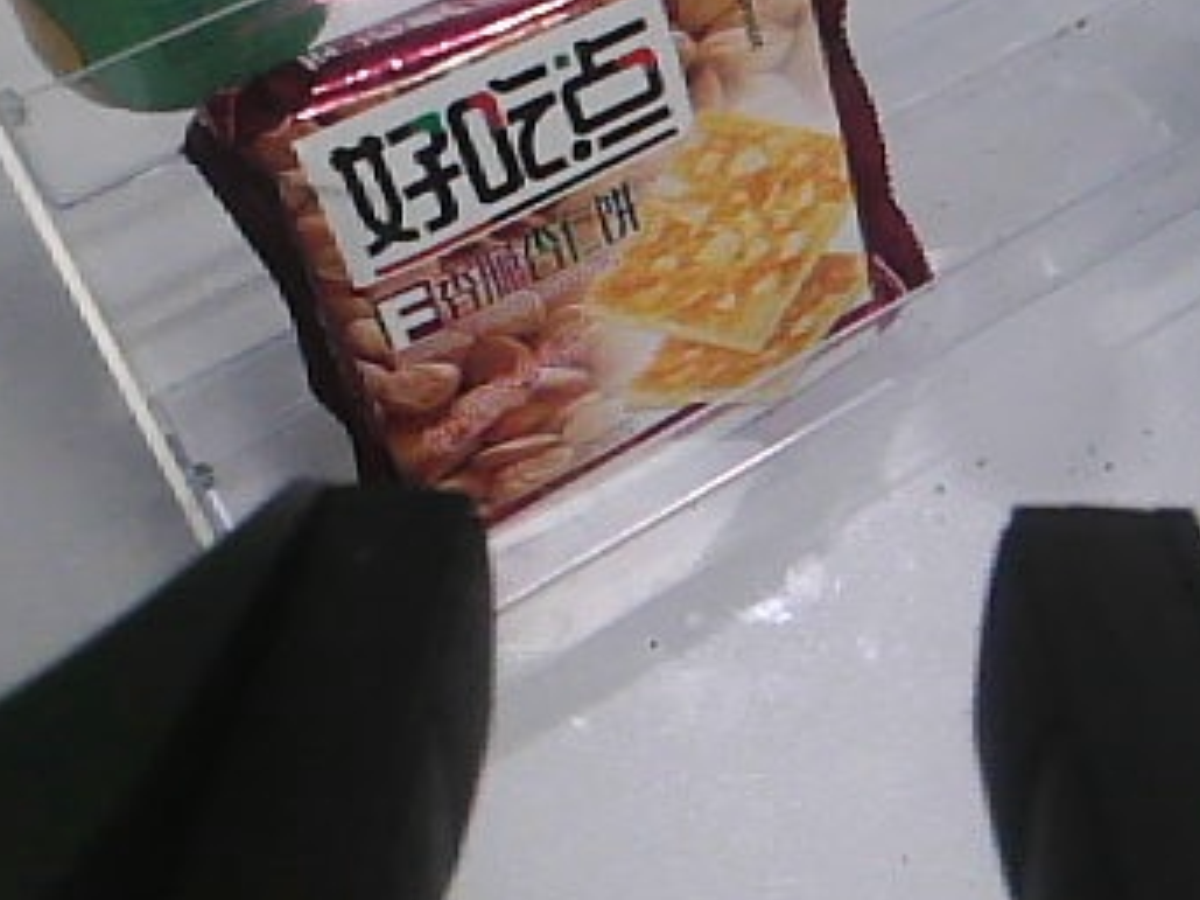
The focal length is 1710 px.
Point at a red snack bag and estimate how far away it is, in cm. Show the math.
Location: (561, 208)
Endpoints: (297, 335), (857, 79)
Apparent size = √((857 - 297)² + (335 - 79)²) = 616 px
Actual size ≈ 13.7 cm
Depth = focal length × actual size / apparent size = 1710 × 13.7 / 616 = 38.0 cm
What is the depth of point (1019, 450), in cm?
42.1
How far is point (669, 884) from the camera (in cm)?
35.6
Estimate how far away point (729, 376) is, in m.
0.405
